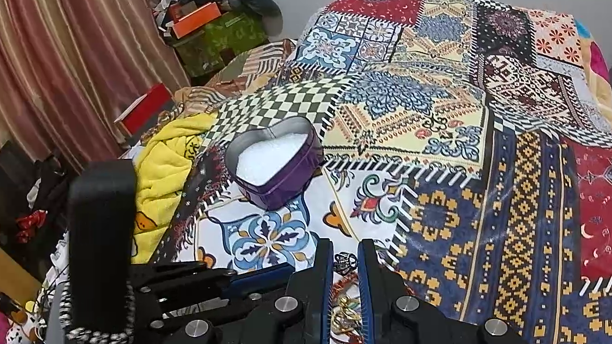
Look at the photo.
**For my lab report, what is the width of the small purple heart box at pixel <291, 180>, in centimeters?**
9.2 cm.

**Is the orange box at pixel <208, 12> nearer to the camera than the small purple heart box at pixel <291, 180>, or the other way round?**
The small purple heart box.

